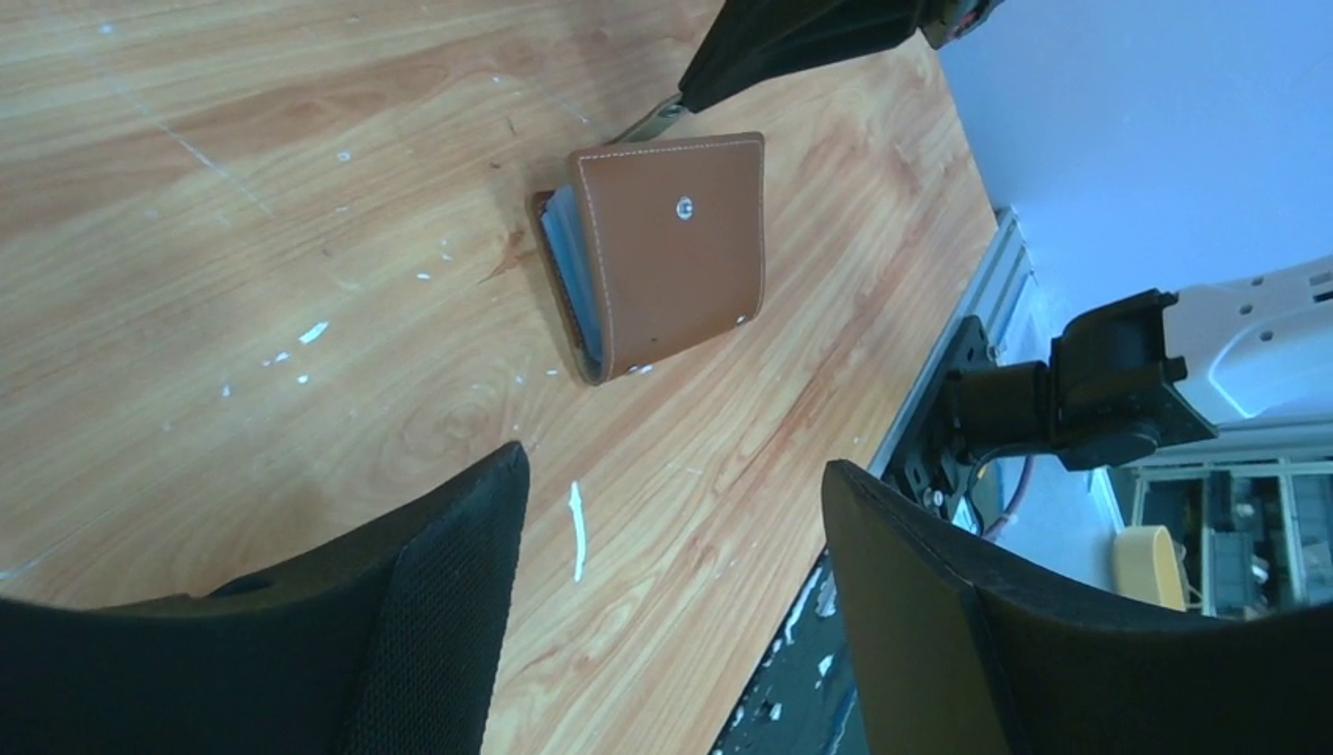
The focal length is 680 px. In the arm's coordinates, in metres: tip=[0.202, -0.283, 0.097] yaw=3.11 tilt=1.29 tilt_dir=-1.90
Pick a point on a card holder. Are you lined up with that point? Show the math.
Card holder: pixel (649, 228)
Where the gripper would land if it went straight down: (468, 498)
Gap right in the image ≈ 0.043 m
Gap up in the image ≈ 0.100 m
Image right, in the arm's axes = (cos(yaw), sin(yaw)) = (cos(3.11), sin(3.11)) = (-1.000, 0.032)
Image up, in the arm's axes = (-sin(yaw), cos(yaw)) = (-0.032, -1.000)
Move = gap right × image right + gap up × image up = 0.043 × (-1.000, 0.032) + 0.100 × (-0.032, -1.000) = (-0.046, -0.099) m
New position = tip + move = (0.202, -0.283) + (-0.046, -0.099) = (0.156, -0.382) m
Distance to move = √((-0.046)² + (-0.099)²) = 0.109 m
Lined up (within 0.02 m)? 0.109 ≥ 0.02, so no
